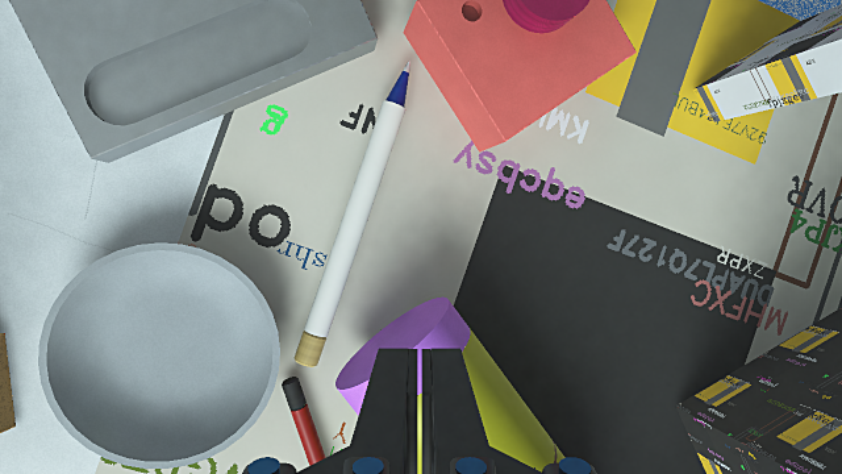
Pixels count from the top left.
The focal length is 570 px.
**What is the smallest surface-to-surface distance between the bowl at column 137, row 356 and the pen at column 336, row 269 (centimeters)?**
1.1 cm

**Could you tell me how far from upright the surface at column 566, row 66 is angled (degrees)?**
90°

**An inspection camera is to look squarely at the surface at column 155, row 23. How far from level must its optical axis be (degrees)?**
90°

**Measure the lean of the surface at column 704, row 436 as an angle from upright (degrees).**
0°

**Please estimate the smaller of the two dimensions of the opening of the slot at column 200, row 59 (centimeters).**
2.6 cm

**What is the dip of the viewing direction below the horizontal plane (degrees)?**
80°

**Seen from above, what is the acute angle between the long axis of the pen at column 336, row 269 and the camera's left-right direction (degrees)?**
71°

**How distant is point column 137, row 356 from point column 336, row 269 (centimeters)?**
9.2 cm

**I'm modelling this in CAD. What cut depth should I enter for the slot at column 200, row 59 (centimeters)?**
0.4 cm

